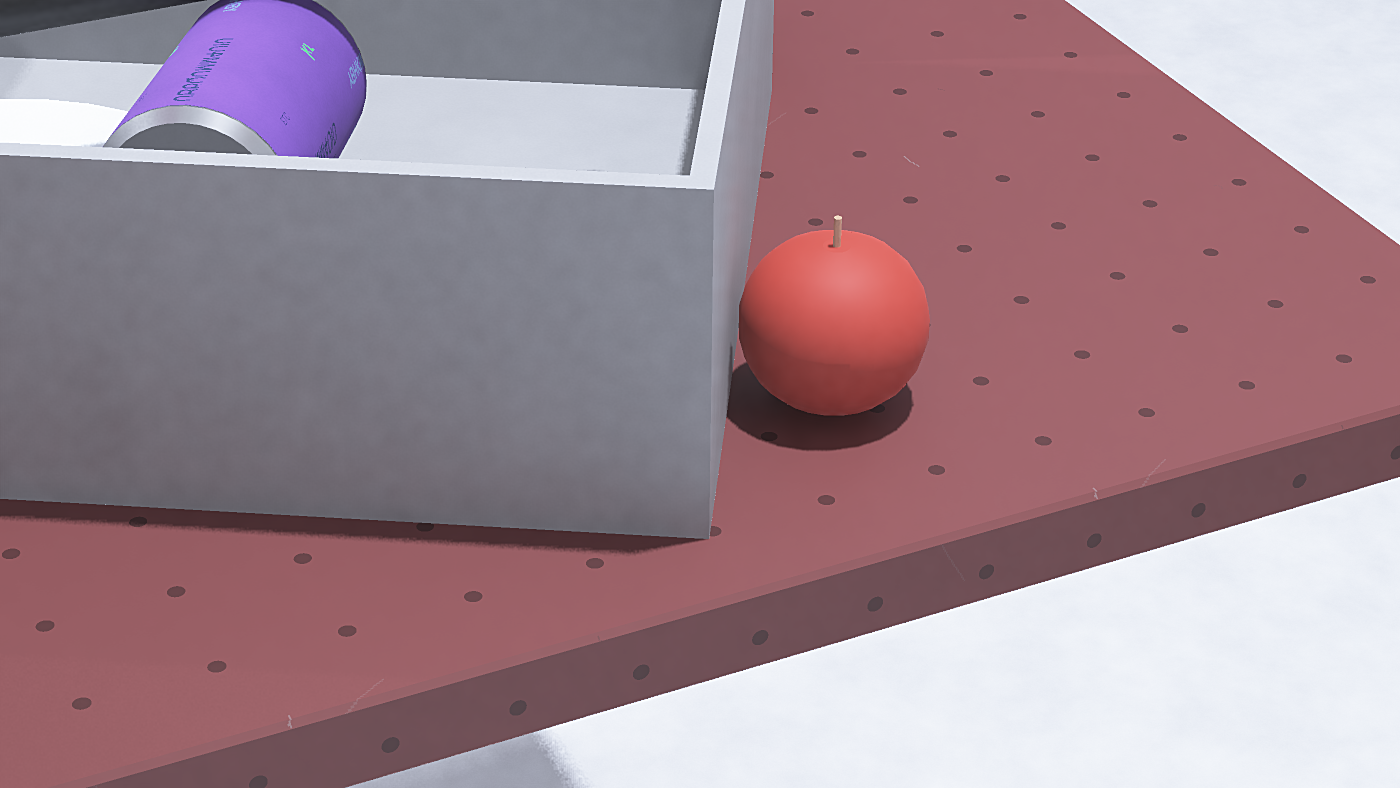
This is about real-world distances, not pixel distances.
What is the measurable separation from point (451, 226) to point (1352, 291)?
346mm

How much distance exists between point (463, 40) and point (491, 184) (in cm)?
31.4

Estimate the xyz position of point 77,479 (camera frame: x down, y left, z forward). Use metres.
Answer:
(0.026, 0.190, 0.871)

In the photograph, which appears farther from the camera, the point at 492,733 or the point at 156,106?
the point at 156,106

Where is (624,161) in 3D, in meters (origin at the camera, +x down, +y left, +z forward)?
(-0.086, 0.028, 1.059)

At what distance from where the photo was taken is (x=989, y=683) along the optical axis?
1996 mm

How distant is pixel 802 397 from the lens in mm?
900

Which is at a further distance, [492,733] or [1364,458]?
[1364,458]

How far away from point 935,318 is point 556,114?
0.644 feet

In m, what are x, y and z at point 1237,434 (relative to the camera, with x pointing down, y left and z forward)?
(0.013, -0.172, 0.914)

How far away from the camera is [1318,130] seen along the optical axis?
270.2 centimetres

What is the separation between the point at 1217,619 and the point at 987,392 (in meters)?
1.172

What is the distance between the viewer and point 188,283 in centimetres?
83.0

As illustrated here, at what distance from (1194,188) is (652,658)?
0.329 metres

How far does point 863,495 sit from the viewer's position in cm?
88.4

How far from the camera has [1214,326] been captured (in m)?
0.970

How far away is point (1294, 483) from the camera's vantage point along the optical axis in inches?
36.34

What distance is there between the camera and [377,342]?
0.835 metres

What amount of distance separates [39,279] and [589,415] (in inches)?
6.50

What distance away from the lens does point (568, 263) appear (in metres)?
0.815

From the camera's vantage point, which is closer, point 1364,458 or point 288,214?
point 288,214
